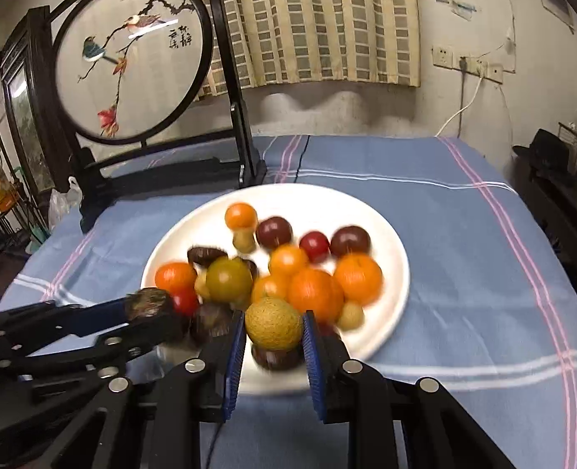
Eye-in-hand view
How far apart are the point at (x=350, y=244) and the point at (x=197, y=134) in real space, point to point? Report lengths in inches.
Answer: around 10.6 inches
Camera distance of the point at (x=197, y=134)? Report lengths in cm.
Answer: around 34.2 centimetres
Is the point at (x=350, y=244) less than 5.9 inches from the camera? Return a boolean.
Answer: false
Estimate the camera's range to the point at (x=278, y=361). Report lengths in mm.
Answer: around 160 millimetres
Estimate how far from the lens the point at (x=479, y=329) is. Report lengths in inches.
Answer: around 6.9 inches
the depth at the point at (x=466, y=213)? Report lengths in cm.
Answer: around 29.5 centimetres
